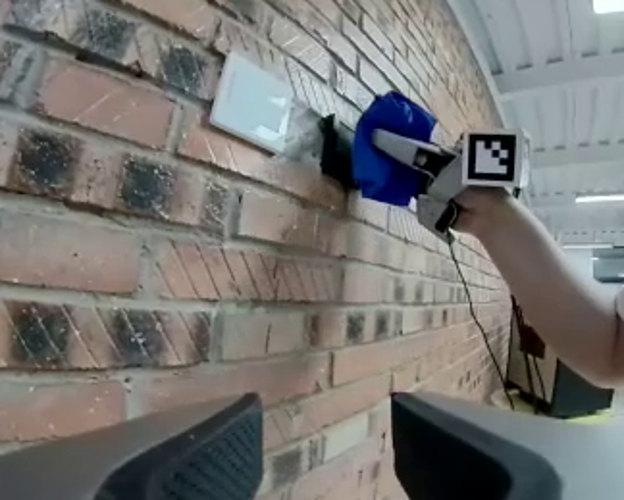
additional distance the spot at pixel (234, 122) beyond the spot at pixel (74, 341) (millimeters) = 95
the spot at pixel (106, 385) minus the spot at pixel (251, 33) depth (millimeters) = -98
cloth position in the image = (374, 170)
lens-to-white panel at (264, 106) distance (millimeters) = 293
